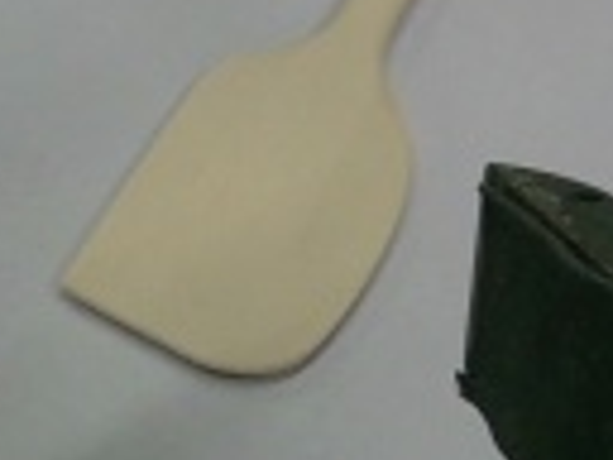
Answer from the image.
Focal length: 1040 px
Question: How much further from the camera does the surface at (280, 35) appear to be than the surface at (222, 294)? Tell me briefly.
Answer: Around 33 millimetres, I think.

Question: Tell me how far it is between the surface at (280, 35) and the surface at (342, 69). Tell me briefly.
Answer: Around 13 millimetres, point to point.

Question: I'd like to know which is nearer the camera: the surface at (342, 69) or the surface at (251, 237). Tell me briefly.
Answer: the surface at (251, 237)

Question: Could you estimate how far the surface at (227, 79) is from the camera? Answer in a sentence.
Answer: The depth is 171 millimetres.

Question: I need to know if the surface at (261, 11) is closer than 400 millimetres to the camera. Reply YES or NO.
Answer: YES

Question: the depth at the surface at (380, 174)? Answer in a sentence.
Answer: The surface at (380, 174) sits about 168 millimetres away.

